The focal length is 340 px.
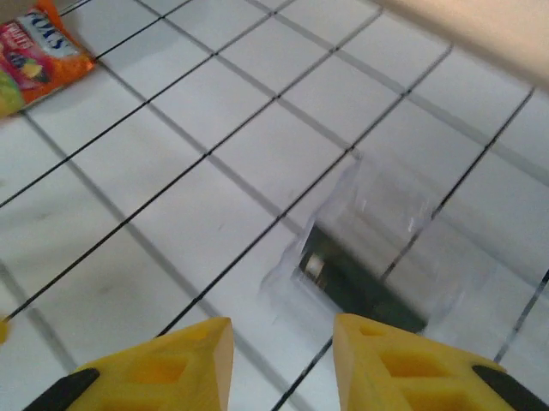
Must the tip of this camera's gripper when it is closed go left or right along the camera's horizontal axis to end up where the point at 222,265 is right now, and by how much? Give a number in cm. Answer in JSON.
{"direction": "left", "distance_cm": 4.6}

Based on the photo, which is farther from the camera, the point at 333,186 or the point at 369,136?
the point at 369,136

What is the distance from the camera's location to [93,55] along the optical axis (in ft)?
1.304

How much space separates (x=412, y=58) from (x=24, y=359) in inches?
18.58

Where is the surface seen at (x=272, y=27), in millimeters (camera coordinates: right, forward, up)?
(-2, 413, 223)

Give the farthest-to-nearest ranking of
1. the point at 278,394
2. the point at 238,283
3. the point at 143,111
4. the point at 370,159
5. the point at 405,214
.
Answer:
the point at 143,111 > the point at 370,159 > the point at 405,214 > the point at 238,283 > the point at 278,394

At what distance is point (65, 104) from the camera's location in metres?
0.365

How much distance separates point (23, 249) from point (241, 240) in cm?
19.2

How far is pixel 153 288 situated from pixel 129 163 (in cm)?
13.0

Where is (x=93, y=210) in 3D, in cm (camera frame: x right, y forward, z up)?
(-16.7, 31.0, -0.1)

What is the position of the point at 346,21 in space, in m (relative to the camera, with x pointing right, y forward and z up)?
(0.090, 0.416, 0.232)

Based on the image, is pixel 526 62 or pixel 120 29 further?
pixel 120 29

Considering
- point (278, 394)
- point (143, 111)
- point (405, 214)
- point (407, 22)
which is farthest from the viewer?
point (407, 22)

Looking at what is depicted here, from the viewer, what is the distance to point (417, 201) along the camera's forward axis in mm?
309

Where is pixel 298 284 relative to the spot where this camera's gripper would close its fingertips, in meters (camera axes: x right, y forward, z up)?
(0.017, 0.184, -0.027)

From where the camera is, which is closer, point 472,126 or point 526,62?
point 472,126

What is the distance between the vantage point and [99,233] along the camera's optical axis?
11.82 inches

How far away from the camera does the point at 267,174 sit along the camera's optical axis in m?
0.324

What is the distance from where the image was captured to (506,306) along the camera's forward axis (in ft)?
0.877

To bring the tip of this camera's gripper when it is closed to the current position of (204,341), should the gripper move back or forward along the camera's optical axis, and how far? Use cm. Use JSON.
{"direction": "back", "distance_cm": 1.8}

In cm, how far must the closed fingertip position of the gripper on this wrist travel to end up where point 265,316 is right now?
18.2

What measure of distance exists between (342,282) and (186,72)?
29.9cm

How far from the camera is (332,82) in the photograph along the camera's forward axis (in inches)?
14.69

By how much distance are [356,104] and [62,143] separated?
30.8 centimetres

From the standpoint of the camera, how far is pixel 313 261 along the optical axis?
232 mm

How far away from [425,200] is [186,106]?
10.17 inches

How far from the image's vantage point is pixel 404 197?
1.018ft
